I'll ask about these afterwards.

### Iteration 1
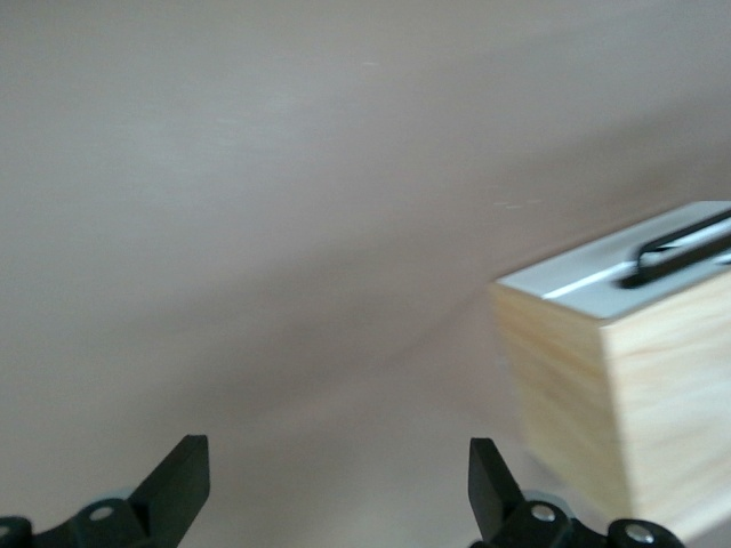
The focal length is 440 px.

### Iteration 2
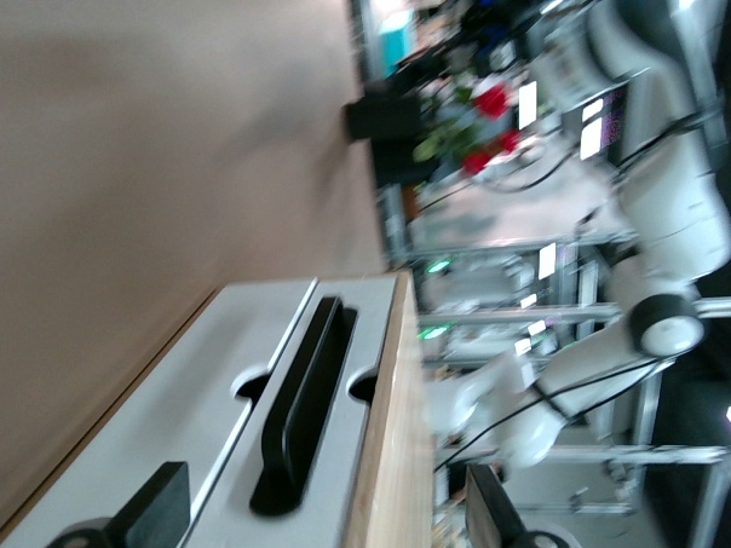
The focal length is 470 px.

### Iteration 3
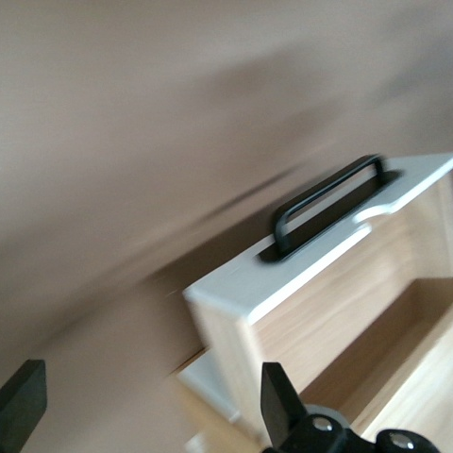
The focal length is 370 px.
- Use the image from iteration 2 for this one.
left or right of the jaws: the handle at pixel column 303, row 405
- Left
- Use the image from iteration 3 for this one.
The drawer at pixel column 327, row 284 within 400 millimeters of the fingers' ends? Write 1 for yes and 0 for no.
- 1
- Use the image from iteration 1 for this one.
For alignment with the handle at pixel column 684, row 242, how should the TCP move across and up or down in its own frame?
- 330 millimeters to the right; 74 millimeters up
